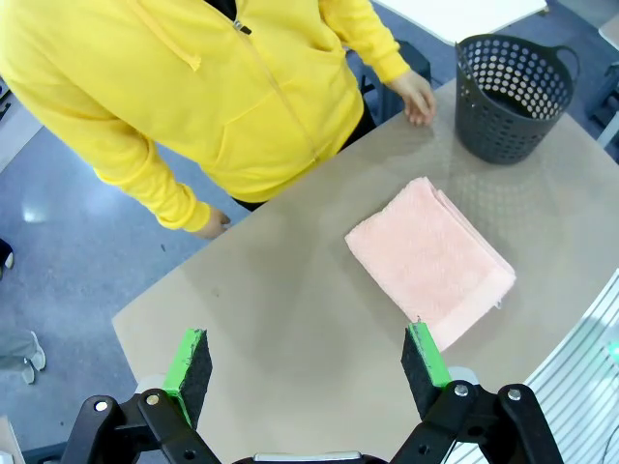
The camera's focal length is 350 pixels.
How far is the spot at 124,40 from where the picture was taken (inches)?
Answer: 13.2 in
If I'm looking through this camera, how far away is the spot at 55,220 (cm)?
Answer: 200.1 cm
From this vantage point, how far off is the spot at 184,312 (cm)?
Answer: 67.5 cm
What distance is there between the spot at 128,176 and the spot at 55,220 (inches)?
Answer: 81.9 in
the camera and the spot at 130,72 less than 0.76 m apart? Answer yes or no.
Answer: yes
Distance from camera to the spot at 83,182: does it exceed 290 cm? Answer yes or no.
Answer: no
